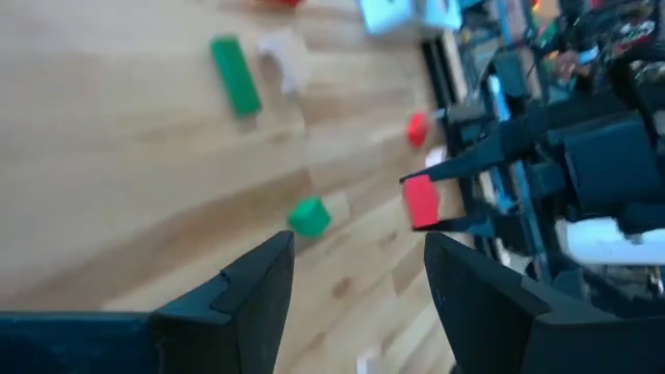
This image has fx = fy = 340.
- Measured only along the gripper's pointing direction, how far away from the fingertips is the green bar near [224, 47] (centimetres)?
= 25.1
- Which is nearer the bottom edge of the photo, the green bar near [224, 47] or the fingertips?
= the fingertips
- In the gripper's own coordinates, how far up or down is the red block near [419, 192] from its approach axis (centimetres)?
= down 2.6
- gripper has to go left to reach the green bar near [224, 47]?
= yes
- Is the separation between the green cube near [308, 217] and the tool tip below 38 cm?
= yes
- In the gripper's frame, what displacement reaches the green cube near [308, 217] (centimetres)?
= left 3.8, down 9.0, forward 22.0
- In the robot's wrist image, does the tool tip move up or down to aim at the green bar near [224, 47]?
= up
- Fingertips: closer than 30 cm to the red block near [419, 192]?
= yes
